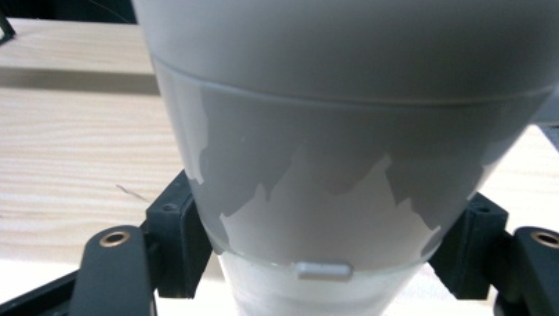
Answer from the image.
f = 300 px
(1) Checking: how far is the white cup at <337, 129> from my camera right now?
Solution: It's roughly 1.6 inches from the lens.
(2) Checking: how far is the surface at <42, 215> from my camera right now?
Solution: It's roughly 7.1 inches from the lens.
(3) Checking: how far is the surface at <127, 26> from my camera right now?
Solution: It's roughly 15.0 inches from the lens.
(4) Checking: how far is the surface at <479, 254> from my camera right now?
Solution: It's roughly 2.9 inches from the lens.
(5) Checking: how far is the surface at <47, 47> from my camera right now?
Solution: It's roughly 13.3 inches from the lens.
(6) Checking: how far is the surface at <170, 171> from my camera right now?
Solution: It's roughly 8.2 inches from the lens.
